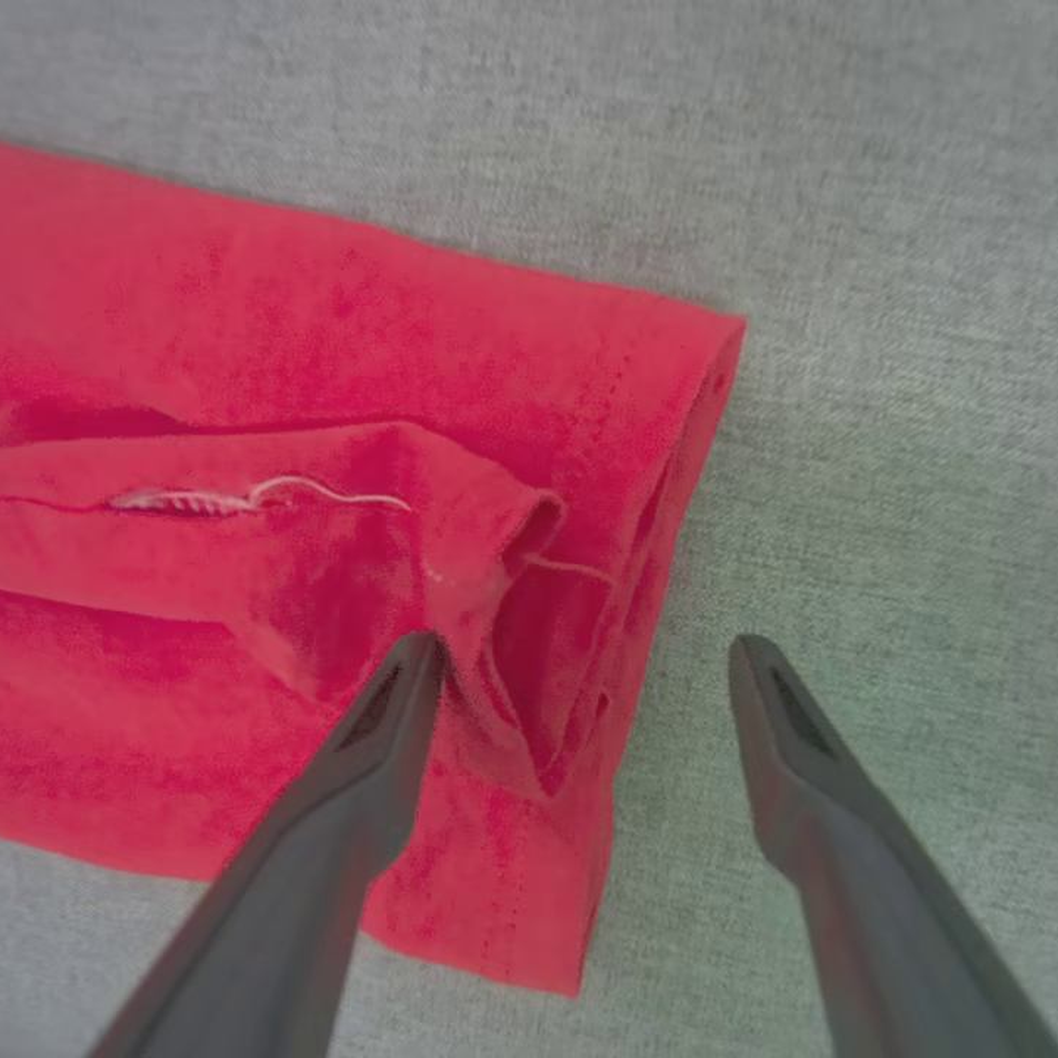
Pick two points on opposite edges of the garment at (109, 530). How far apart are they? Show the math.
Actual size ≈ 12.8 cm
Opposite edges: (31, 844), (194, 191)
Size in pixels = √((194 - 31)² + (844 - 191)²) = 673 px
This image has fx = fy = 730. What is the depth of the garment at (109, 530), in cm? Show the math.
Distance = focal length × actual size / size in pixels = 730 × 12.8 / 673 = 13.9 cm
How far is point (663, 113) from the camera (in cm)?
11.8
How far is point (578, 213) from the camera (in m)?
0.120
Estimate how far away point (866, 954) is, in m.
0.065
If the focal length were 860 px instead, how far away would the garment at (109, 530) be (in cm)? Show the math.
Distance = focal length × actual size / size in pixels = 860 × 12.8 / 673 = 16.4 cm
